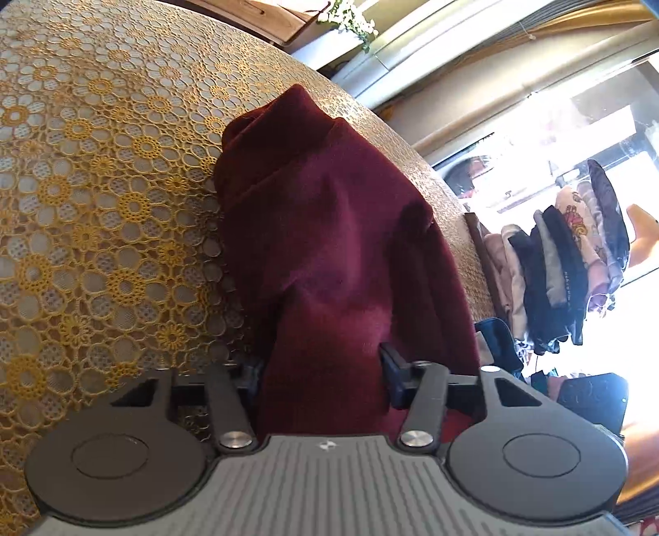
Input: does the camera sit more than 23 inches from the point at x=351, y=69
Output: Yes.
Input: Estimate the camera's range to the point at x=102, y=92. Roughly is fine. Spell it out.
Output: Five inches.
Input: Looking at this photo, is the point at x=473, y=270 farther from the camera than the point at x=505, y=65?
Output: No.
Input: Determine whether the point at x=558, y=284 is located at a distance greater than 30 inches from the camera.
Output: No.
